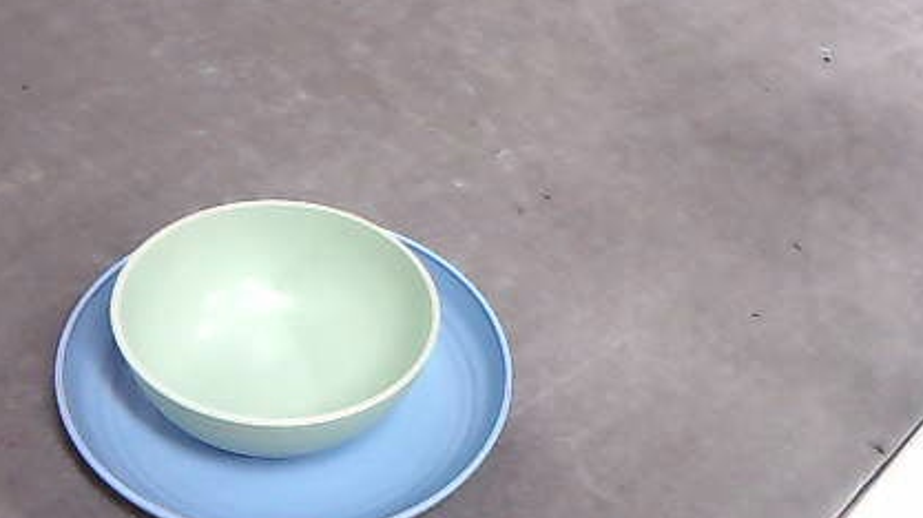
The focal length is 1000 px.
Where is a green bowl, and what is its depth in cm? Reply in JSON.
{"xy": [275, 324], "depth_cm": 50.6}
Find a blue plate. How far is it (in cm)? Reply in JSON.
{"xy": [344, 492], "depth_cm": 44.4}
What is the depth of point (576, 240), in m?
0.60
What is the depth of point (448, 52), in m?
0.72
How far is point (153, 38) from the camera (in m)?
0.65
